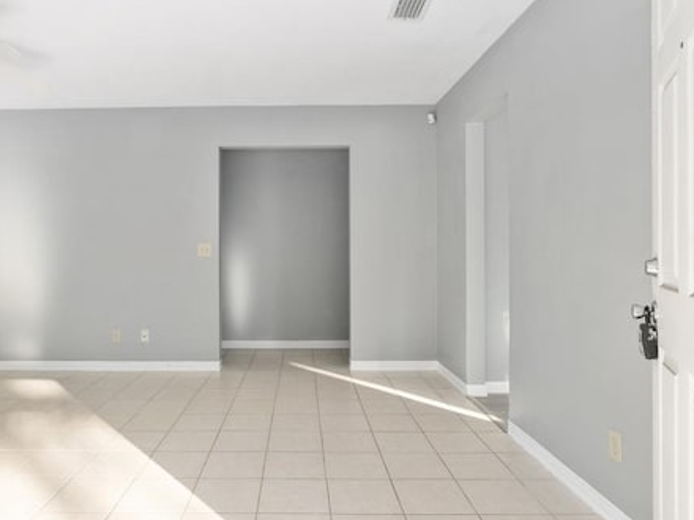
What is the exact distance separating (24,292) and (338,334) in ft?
11.6

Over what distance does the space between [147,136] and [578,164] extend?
420 centimetres

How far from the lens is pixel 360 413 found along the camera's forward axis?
166 inches

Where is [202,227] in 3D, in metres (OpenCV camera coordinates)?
(-1.45, -0.32, 5.59)

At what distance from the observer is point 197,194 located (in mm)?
5586

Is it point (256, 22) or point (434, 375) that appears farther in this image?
point (434, 375)

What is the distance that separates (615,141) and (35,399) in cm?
444

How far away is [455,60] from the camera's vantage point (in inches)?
172

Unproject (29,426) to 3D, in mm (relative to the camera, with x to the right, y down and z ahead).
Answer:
(-2178, 1141, 3757)

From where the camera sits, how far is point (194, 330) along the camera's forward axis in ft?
18.4

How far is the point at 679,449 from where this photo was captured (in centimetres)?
158

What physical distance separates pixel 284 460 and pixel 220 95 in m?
3.40

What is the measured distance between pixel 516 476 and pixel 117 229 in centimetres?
428

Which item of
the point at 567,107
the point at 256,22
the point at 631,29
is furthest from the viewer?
the point at 256,22

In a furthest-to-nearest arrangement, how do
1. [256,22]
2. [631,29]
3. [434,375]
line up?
1. [434,375]
2. [256,22]
3. [631,29]

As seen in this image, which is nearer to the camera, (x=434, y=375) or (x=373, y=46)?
(x=373, y=46)

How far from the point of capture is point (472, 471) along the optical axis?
3.15 metres

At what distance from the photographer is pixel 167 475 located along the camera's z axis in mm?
2988

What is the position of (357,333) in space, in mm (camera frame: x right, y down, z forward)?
(90, 728, 5721)

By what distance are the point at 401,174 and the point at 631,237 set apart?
3432mm

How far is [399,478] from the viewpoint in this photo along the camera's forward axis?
9.96 feet

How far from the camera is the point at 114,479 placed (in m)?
2.90

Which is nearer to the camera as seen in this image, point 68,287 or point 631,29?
point 631,29
